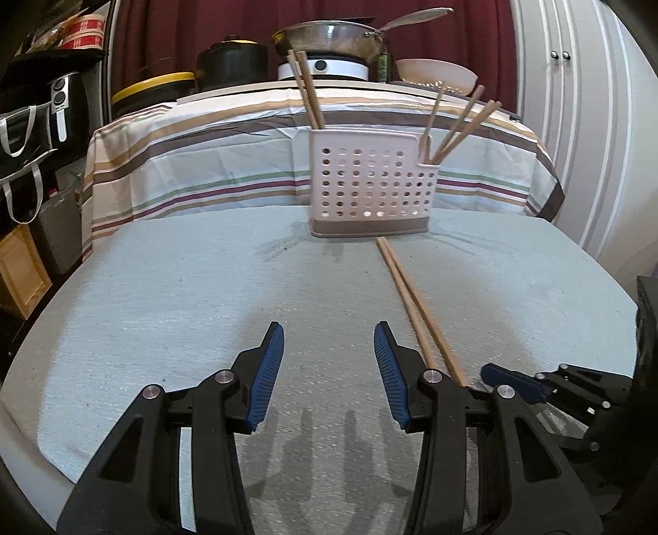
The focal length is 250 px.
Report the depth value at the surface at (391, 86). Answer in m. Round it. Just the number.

0.48

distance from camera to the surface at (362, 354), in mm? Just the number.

193

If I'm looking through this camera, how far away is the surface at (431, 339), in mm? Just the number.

204

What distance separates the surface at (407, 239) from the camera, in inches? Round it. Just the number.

14

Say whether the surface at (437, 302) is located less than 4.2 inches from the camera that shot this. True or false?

False.

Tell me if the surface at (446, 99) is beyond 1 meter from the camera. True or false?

False.

